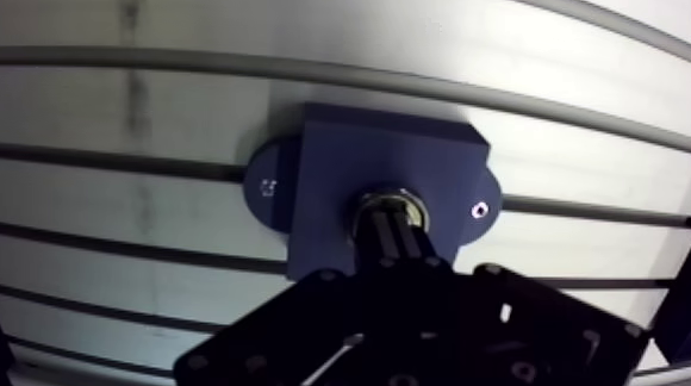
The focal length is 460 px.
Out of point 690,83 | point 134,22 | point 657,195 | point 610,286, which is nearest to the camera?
point 134,22

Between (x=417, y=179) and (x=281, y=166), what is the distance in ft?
0.185

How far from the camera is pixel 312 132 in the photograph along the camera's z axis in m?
0.169

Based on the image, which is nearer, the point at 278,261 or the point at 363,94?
the point at 363,94

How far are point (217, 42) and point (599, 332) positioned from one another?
6.62 inches

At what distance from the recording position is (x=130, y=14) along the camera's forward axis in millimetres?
162

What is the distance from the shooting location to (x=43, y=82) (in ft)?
0.558

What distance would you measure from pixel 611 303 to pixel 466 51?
0.203m

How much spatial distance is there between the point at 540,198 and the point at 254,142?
0.149 meters

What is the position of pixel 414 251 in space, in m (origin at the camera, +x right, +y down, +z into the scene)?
(0.023, 0.019, 0.149)

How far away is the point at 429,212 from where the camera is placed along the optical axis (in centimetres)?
19.0

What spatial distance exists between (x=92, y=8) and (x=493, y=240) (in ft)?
0.722

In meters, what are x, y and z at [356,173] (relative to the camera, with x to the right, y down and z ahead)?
(0.004, -0.008, 0.179)

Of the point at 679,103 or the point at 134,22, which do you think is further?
the point at 679,103

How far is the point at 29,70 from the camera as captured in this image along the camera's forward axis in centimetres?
16.7

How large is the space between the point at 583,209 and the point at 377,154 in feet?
0.443

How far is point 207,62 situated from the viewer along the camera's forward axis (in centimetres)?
18.1

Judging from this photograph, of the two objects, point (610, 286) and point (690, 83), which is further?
point (610, 286)

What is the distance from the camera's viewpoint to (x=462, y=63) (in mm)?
184

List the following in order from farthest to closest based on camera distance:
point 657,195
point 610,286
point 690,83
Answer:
point 610,286, point 657,195, point 690,83

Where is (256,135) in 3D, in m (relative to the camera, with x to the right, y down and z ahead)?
(-0.038, -0.025, 0.193)

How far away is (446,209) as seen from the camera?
190 mm

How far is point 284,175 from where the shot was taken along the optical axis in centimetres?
19.2
